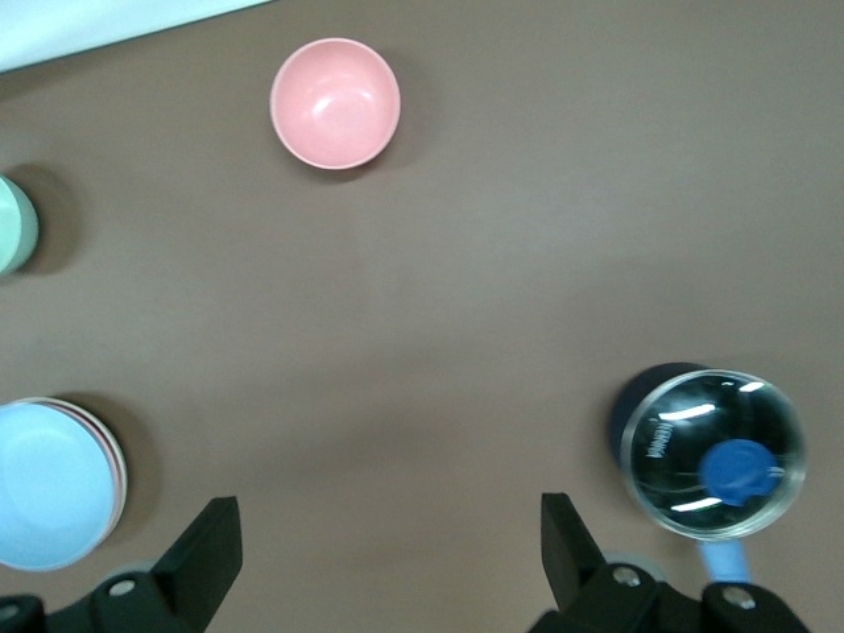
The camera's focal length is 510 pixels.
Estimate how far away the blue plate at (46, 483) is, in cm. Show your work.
Actual span: about 19.8 cm
Opposite edges: (63, 401), (63, 566)
Span in the image = 566 - 401 = 165 px
Distance from the camera = focal length * actual span / span in the image = 510 * 19.8 / 165 = 61.2 cm
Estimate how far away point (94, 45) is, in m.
0.594
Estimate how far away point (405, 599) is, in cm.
61.6
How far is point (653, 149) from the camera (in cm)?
56.2
